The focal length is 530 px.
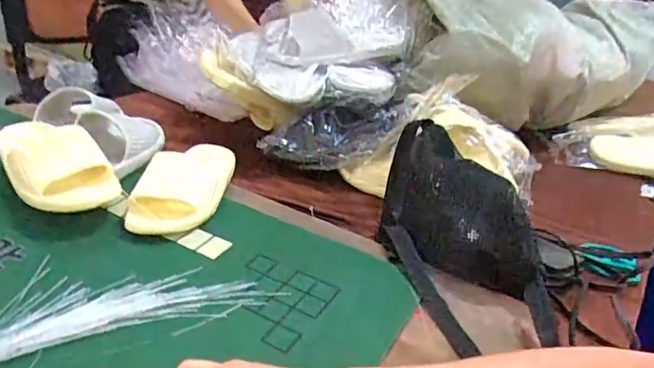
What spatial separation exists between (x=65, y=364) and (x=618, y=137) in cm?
112.8

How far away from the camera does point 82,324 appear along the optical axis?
1.706ft

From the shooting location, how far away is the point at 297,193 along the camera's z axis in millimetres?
823

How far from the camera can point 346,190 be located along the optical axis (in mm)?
853

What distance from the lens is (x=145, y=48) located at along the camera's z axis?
3.925 ft

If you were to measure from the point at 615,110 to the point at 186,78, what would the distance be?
1.09 metres

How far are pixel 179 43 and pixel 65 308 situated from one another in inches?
31.83

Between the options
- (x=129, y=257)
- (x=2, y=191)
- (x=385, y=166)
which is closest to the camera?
(x=129, y=257)

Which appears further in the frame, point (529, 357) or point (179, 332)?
point (179, 332)

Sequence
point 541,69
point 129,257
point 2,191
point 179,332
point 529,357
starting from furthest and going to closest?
point 541,69 → point 2,191 → point 129,257 → point 179,332 → point 529,357

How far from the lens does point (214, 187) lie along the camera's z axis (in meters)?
0.74

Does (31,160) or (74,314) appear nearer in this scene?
(74,314)

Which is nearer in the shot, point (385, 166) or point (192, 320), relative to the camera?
point (192, 320)

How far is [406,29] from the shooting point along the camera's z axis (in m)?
1.09

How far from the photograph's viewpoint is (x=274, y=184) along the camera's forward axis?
0.85m

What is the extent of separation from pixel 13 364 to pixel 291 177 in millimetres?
493

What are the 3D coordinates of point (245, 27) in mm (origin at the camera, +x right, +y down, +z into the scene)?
(-193, -369, 1253)

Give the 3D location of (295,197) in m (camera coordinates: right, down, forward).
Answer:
(-0.048, 0.021, 0.797)

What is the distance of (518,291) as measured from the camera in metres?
0.65

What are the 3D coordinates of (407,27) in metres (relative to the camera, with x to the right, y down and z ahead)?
(0.165, -0.324, 1.101)

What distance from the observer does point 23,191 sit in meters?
0.66

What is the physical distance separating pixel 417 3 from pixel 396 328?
29.31 inches

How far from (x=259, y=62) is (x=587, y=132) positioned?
0.73 metres
